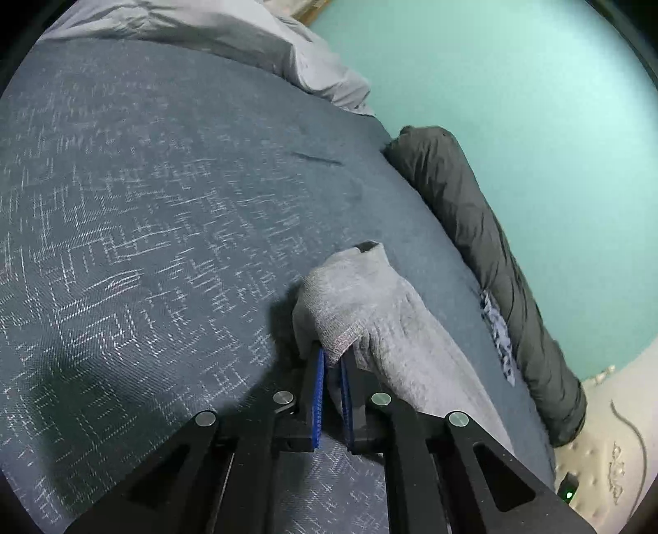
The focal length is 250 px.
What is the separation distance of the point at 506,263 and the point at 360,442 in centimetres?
98.0

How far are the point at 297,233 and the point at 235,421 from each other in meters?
0.17

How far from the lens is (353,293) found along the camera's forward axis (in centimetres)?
15.8

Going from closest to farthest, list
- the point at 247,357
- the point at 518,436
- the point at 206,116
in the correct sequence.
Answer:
the point at 247,357 → the point at 206,116 → the point at 518,436

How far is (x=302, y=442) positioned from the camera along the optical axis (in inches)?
2.61

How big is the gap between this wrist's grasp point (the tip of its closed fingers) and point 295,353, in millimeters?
34

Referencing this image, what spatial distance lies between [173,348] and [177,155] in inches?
5.68

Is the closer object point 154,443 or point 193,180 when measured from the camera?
point 154,443

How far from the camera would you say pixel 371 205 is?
420mm

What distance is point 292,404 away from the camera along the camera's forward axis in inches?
3.09

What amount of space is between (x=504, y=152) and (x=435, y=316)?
0.96 metres

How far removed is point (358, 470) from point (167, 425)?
0.412 feet

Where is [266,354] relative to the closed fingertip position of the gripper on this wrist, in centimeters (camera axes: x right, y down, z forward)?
(-3.5, 0.7, 0.9)

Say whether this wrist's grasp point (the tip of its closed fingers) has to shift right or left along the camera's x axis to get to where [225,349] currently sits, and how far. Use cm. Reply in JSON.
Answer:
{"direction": "left", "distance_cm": 5.3}

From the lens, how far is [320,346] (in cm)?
12.4

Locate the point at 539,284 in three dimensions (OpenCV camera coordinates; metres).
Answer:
(1.000, 0.011, 0.900)

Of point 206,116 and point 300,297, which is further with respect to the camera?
point 206,116

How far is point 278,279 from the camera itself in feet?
0.57

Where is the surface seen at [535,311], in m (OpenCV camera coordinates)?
(0.904, 0.127, 0.836)

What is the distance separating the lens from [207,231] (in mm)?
147

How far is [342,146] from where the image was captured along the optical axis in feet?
1.62

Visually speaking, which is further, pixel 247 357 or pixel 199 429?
pixel 247 357

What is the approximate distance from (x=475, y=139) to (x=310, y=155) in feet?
3.10

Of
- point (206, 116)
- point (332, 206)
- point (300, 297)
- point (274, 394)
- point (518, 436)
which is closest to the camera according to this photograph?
point (274, 394)

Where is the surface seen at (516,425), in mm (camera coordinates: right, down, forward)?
(567, 434, 515)

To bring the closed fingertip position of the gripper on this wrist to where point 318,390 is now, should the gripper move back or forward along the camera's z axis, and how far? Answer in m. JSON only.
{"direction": "back", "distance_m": 0.043}

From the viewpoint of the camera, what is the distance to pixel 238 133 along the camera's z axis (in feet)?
0.75
